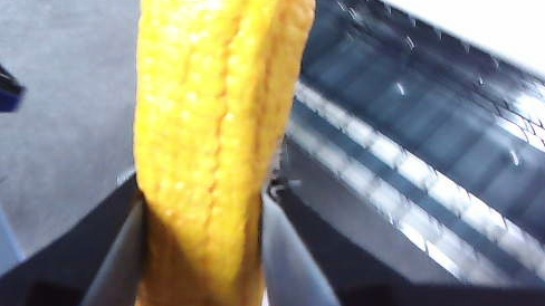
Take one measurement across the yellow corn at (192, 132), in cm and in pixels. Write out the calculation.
True size ≈ 3.3 cm
Edge pixels: (134, 126), (280, 141)
Apparent size = sqrt((280 - 134)^2 + (141 - 126)^2) = 147 px
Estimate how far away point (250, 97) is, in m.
0.102
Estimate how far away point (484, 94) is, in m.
0.408
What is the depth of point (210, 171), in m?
0.106
